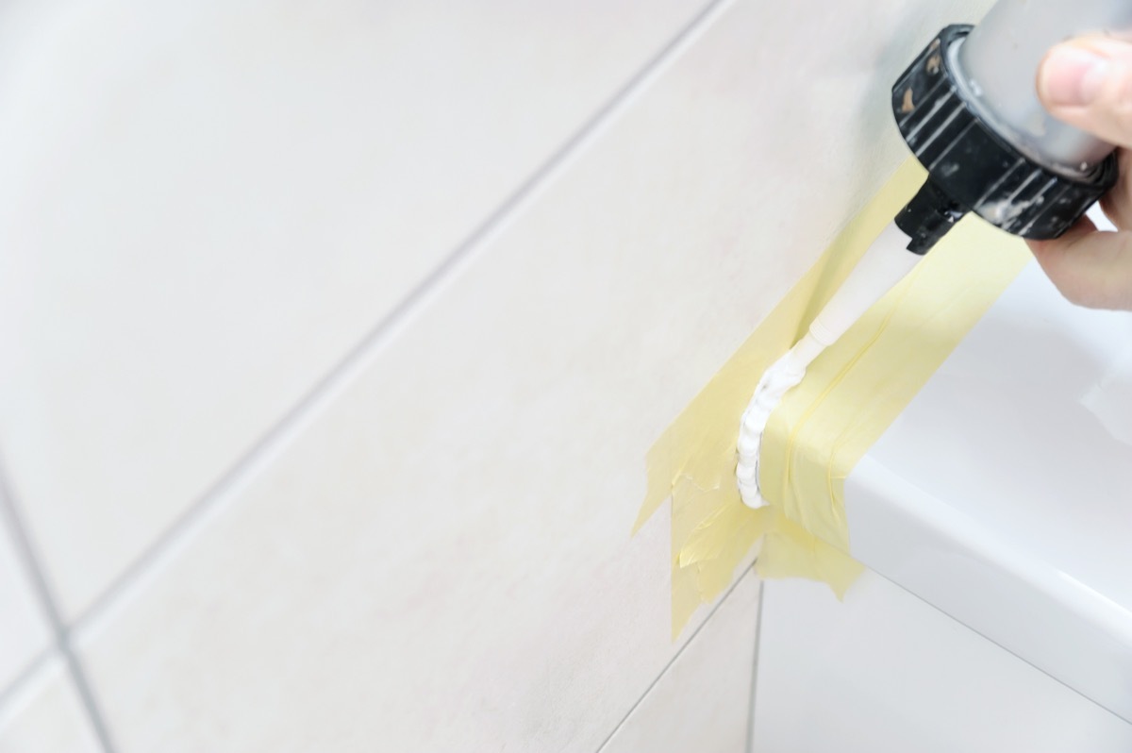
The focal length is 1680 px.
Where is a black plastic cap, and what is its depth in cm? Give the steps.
Pixel: (983, 157)
Edges: (896, 81), (1066, 228)
Size in pixels = sqrt((1066 - 896)^2 + (228 - 81)^2) = 225 px
Physical size ≈ 5.8 cm
Depth = focal length * physical size / size in pixels = 1680 * 5.8 / 225 = 43.3 cm
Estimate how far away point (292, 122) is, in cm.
29.9
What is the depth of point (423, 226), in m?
0.331
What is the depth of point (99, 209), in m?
0.282
